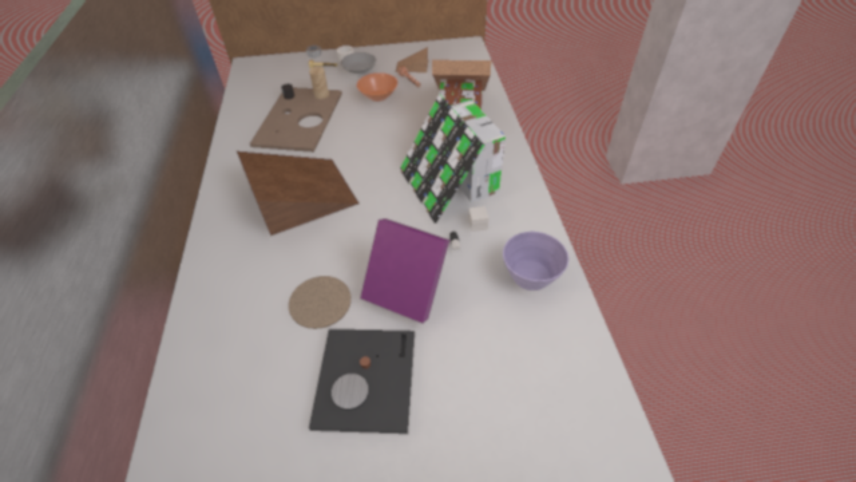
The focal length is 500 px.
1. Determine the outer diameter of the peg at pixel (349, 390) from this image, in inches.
2 in.
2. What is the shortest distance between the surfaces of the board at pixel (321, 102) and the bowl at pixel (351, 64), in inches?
3 in.
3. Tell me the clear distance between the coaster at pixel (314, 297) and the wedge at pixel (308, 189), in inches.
5 in.
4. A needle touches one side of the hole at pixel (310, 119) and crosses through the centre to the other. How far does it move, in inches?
2 in.
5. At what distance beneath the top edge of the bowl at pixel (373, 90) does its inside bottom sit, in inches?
1 in.
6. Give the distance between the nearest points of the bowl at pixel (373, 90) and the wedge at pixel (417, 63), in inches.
3 in.
